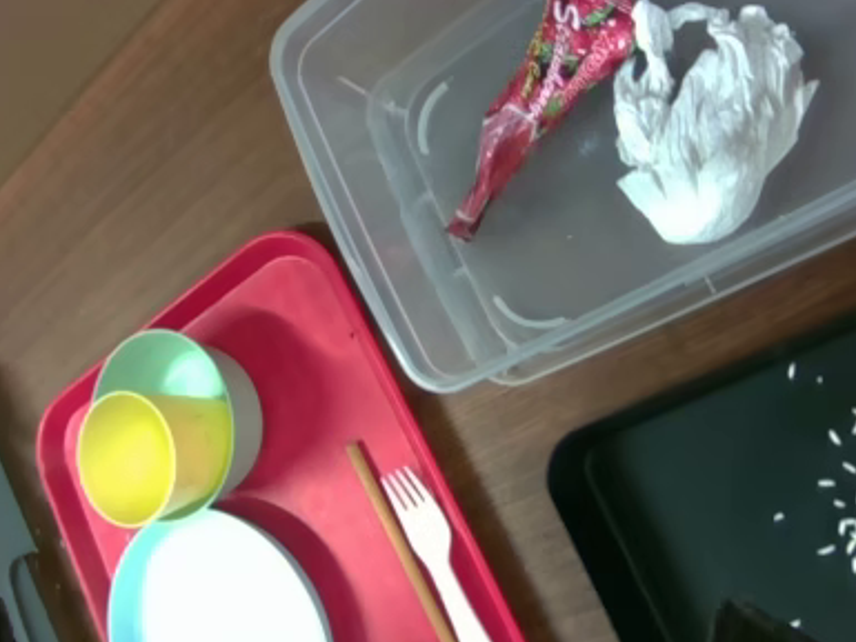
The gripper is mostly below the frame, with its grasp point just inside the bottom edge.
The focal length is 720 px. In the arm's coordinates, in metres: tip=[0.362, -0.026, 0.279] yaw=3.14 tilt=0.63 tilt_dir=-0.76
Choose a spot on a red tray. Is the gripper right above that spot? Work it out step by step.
Red tray: pixel (272, 312)
Where the gripper would land: (639, 436)
Gap right in the picture: about -0.218 m
Gap up in the picture: about 0.066 m
Picture right, in the arm's axes = (cos(yaw), sin(yaw)) = (cos(3.14), sin(3.14)) = (-1.000, 0.002)
Picture up, in the arm's axes = (-sin(yaw), cos(yaw)) = (-0.002, -1.000)
Move = gap right * picture right + gap up * picture up = -0.218 * (-1.000, 0.002) + 0.066 * (-0.002, -1.000) = (0.218, -0.066) m
Target = tip + move = (0.362, -0.026) + (0.218, -0.066) = (0.580, -0.092) m
Distance to move = sqrt(0.218^2 + (-0.066)^2) = 0.228 m
Lined up (within 0.02 m)? 0.228 >= 0.02, so no
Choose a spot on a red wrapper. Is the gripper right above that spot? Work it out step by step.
Red wrapper: pixel (579, 47)
Where the gripper would land: (639, 436)
Gap right in the picture: about -0.026 m
Gap up in the picture: about 0.186 m
Picture right, in the arm's axes = (cos(yaw), sin(yaw)) = (cos(3.14), sin(3.14)) = (-1.000, 0.002)
Picture up, in the arm's axes = (-sin(yaw), cos(yaw)) = (-0.002, -1.000)
Move = gap right * picture right + gap up * picture up = -0.026 * (-1.000, 0.002) + 0.186 * (-0.002, -1.000) = (0.026, -0.186) m
Target = tip + move = (0.362, -0.026) + (0.026, -0.186) = (0.388, -0.212) m
Distance to move = sqrt(0.026^2 + (-0.186)^2) = 0.188 m
Lined up (within 0.02 m)? 0.188 >= 0.02, so no
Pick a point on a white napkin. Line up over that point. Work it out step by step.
White napkin: pixel (703, 145)
Where the gripper would land: (639, 436)
Gap right in the picture: about 0.030 m
Gap up in the picture: about 0.126 m
Picture right, in the arm's axes = (cos(yaw), sin(yaw)) = (cos(3.14), sin(3.14)) = (-1.000, 0.002)
Picture up, in the arm's axes = (-sin(yaw), cos(yaw)) = (-0.002, -1.000)
Move = gap right * picture right + gap up * picture up = 0.030 * (-1.000, 0.002) + 0.126 * (-0.002, -1.000) = (-0.030, -0.126) m
Target = tip + move = (0.362, -0.026) + (-0.030, -0.126) = (0.332, -0.152) m
Distance to move = sqrt((-0.030)^2 + (-0.126)^2) = 0.130 m
Lined up before the move (within 0.02 m)? 0.130 >= 0.02, so no
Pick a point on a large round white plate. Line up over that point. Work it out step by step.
Large round white plate: pixel (219, 632)
Where the gripper would land: (639, 436)
Gap right in the picture: about -0.262 m
Gap up in the picture: about -0.145 m
Picture right, in the arm's axes = (cos(yaw), sin(yaw)) = (cos(3.14), sin(3.14)) = (-1.000, 0.002)
Picture up, in the arm's axes = (-sin(yaw), cos(yaw)) = (-0.002, -1.000)
Move = gap right * picture right + gap up * picture up = -0.262 * (-1.000, 0.002) + (-0.145) * (-0.002, -1.000) = (0.262, 0.144) m
Target = tip + move = (0.362, -0.026) + (0.262, 0.144) = (0.624, 0.118) m
Distance to move = sqrt(0.262^2 + 0.144^2) = 0.299 m
Lined up before the move (within 0.02 m)? 0.299 >= 0.02, so no
